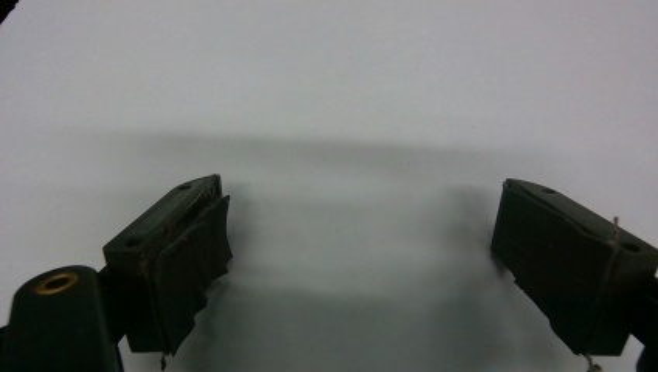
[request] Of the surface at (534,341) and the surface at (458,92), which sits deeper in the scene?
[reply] surface at (458,92)
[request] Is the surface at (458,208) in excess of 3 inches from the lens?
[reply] Yes.
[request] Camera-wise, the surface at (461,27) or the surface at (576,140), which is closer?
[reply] surface at (576,140)
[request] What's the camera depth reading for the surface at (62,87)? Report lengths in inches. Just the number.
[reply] 5.2
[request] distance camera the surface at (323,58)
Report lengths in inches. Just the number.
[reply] 5.4
